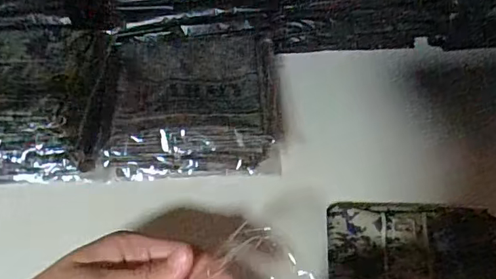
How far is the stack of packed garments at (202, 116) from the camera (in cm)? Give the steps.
Edges: (113, 117), (280, 117)
True span: about 14.3 cm
Apparent span = 280 - 113 = 167 px
Focal length: about 490 px
Distance = focal length * true span / apparent span = 490 * 14.3 / 167 = 42.0 cm
